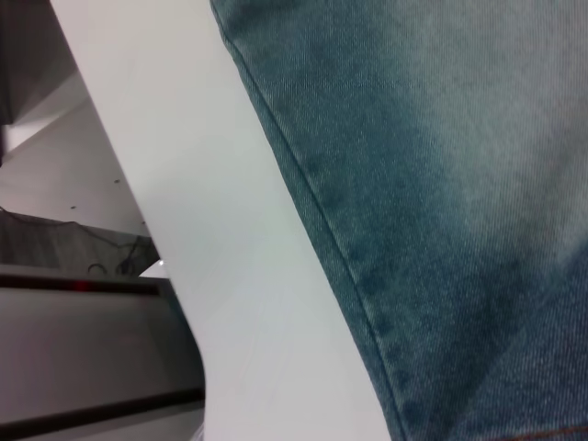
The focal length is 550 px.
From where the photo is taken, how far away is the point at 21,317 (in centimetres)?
53.2

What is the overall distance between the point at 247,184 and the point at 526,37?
0.471 ft

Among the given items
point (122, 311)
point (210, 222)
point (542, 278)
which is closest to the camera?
point (542, 278)

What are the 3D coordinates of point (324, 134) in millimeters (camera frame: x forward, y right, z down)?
(266, 12, -42)

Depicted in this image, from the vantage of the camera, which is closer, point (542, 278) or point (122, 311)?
point (542, 278)

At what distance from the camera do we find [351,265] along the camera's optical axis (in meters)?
0.25

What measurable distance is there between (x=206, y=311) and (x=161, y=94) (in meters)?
0.13

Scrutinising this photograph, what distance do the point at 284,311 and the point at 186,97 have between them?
134 millimetres

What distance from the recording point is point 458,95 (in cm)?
24.0

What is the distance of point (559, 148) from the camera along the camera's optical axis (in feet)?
0.72

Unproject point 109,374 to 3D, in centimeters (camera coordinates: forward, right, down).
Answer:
(56.6, -19.2, 15.4)

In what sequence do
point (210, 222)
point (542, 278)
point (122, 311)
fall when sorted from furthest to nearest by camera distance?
point (122, 311) > point (210, 222) > point (542, 278)

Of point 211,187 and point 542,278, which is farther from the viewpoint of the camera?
point 211,187

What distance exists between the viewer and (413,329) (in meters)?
0.23

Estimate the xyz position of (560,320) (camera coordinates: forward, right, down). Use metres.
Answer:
(0.209, 0.097, 0.037)

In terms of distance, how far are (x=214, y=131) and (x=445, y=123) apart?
0.12 m

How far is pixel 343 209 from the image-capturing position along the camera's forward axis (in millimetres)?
255

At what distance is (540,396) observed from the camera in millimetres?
206

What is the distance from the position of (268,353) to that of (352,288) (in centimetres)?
5.4

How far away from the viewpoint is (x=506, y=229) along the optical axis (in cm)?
22.3

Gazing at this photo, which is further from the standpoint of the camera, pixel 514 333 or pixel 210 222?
pixel 210 222

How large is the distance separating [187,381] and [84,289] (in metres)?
0.16

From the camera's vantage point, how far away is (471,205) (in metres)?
0.23
